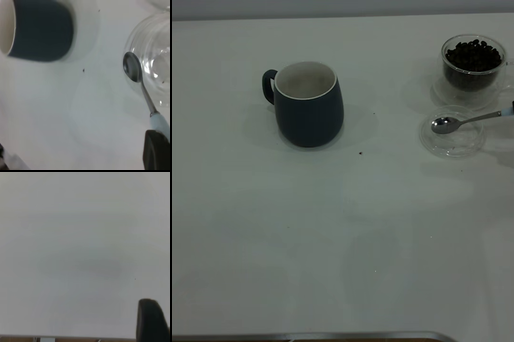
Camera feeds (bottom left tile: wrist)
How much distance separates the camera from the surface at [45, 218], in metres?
roughly 0.573 m
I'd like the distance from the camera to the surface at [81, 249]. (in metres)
roughly 0.541 m
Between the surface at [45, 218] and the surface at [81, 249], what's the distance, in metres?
roughly 0.100 m
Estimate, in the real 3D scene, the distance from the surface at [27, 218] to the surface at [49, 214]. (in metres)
roughly 0.043 m
